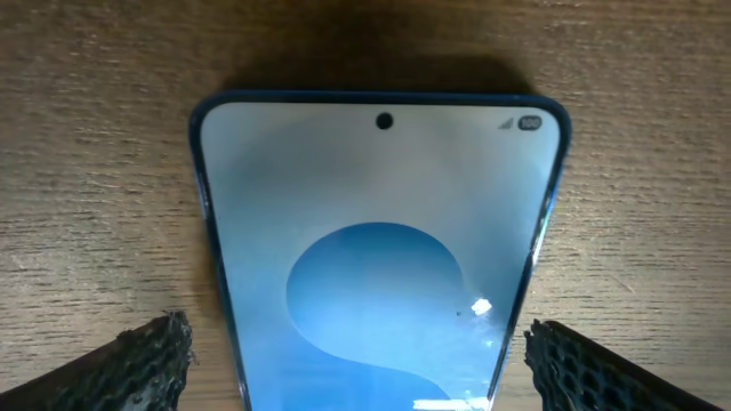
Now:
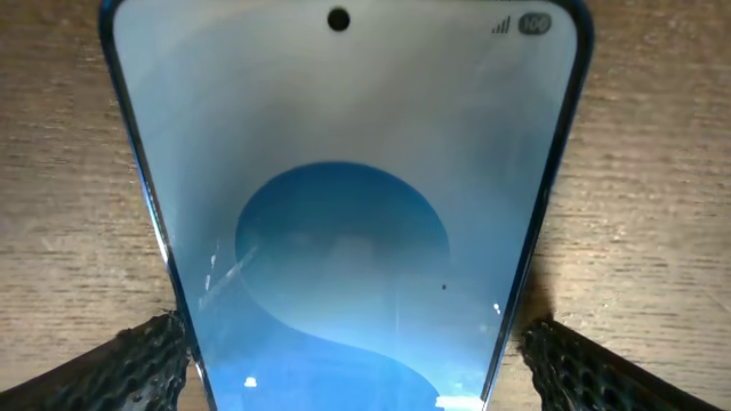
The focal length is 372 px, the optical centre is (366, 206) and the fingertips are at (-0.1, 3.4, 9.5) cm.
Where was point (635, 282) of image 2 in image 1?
[556, 270]
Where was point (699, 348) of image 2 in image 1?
[613, 324]
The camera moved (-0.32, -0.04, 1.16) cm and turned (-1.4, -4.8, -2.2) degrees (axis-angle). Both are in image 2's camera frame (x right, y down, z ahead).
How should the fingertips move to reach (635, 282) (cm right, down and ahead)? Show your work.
Match in image 1: (556, 270)
Lens distortion: small
With the camera's turn undone = (556, 270) rotated by (1.4, 4.8, 2.2) degrees = (594, 272)
Shift in x = 594 - 635 = -41 px
Pixels from centre = 594 - 366 = 228 px
Depth = (focal length × move right - pixels from centre × move ahead) / shift = (372 × (-0.32) - 228 × 1.16) / (-41) = (-119.04 - 264.48) / (-41) = -383.52 / (-41) = 9.4 cm
Right of the camera = (x - centre x) × depth / focal length = (635 - 366) × 9.4 / 372 = 6.8 cm
Down from the camera = (y - centre y) × depth / focal length = (282 - 206) × 9.4 / 372 = 1.9 cm
From the fingertips = (right, down, depth) - fingertips = (6.8, 1.9, 9.4) - (-0.1, 3.4, 9.5) = (6.9, -1.5, -0.1) cm
Is that point where the fingertips would close? no
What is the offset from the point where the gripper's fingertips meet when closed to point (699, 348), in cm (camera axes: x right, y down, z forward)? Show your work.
Match in image 1: (613, 324)
Lens distortion: small
With the camera's turn undone = (613, 324) rotated by (1.4, 4.8, 2.2) degrees = (653, 331)
Shift in x = 653 - 699 = -46 px
Pixels from centre = 653 - 366 = 287 px
Depth = (focal length × move right - pixels from centre × move ahead) / shift = (372 × (-0.32) - 287 × 1.16) / (-46) = (-119.04 - 332.92) / (-46) = -451.96 / (-46) = 9.8 cm
Right of the camera = (x - centre x) × depth / focal length = (699 - 366) × 9.8 / 372 = 8.8 cm
Down from the camera = (y - centre y) × depth / focal length = (348 - 206) × 9.8 / 372 = 3.7 cm
From the fingertips = (right, down, depth) - fingertips = (8.8, 3.7, 9.8) - (-0.1, 3.4, 9.5) = (8.9, 0.3, 0.3) cm
Is that point where the fingertips would close? no
